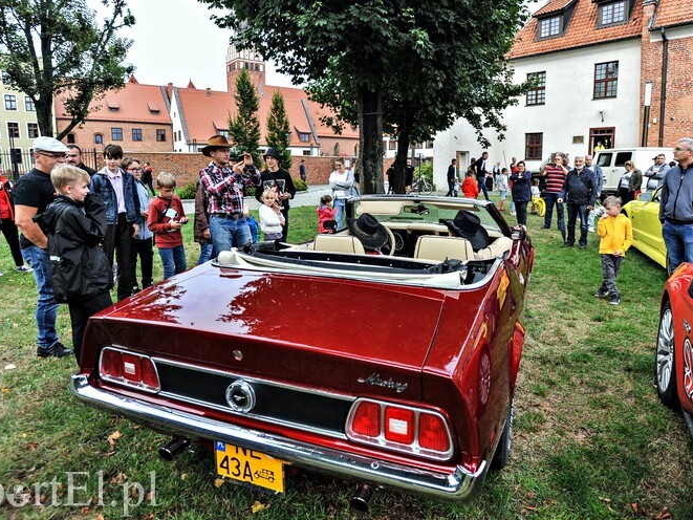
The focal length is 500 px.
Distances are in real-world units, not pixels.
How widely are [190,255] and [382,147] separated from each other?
4481 mm

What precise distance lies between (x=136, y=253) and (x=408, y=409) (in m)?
5.35

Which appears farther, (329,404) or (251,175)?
(251,175)

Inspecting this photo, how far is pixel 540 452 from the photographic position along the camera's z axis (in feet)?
9.62

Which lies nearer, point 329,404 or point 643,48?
point 329,404

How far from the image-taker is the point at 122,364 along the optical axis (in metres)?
2.47

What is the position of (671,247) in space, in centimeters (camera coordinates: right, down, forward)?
(381, -14, 568)

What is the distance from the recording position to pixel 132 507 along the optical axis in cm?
256

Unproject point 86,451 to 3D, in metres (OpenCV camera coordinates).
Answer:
(-1.53, 1.13, 3.03)

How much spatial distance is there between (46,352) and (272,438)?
133 inches

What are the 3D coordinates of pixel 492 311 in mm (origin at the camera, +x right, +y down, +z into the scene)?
(672, 239, 2273)

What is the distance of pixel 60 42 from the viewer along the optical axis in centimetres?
2204

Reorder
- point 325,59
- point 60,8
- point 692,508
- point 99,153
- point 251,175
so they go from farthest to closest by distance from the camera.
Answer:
point 99,153 → point 60,8 → point 325,59 → point 251,175 → point 692,508

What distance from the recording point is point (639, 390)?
3.64m

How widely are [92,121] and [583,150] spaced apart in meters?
57.6

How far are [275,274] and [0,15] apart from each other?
24.4 meters

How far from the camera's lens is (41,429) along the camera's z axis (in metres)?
3.30

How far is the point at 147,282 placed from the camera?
253 inches

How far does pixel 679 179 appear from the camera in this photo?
5.41m

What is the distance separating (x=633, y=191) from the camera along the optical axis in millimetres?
12498

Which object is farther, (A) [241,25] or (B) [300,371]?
(A) [241,25]

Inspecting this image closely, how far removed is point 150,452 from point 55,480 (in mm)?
479

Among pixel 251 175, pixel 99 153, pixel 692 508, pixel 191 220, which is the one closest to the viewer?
pixel 692 508
